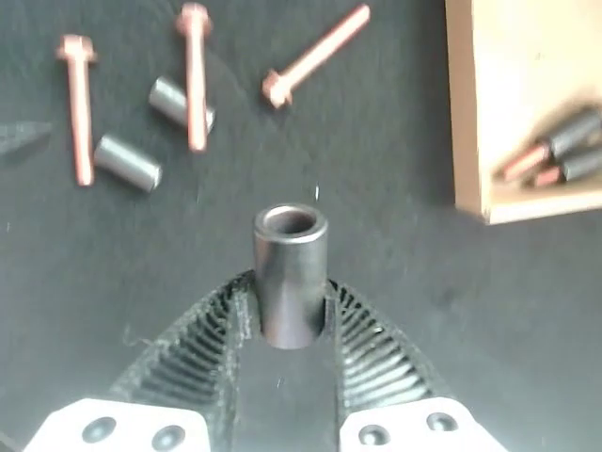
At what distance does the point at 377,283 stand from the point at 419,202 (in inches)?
2.40

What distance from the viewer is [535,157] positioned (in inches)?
11.04

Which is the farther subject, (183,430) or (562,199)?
(562,199)

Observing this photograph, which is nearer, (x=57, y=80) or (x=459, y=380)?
(x=57, y=80)

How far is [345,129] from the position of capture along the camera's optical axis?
273 mm

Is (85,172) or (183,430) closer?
(183,430)

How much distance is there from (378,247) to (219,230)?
10.6 centimetres

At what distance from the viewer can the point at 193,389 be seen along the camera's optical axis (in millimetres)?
86

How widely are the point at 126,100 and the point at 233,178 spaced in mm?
77

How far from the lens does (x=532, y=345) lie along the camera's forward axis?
31.0 centimetres

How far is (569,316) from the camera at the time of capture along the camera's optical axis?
0.311m

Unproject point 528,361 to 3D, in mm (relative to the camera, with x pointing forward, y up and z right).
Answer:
(311, -102, 168)

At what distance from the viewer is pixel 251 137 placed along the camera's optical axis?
0.874 feet

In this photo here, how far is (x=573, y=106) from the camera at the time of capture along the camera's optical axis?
11.18 inches

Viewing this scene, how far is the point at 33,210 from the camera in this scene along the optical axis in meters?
0.256

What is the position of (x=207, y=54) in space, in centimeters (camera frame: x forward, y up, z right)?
(25.7, 9.9, -5.3)

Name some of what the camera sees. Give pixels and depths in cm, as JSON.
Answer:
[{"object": "cardboard box", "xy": [527, 66], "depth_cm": 27.6}]

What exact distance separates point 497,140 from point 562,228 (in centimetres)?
8.3
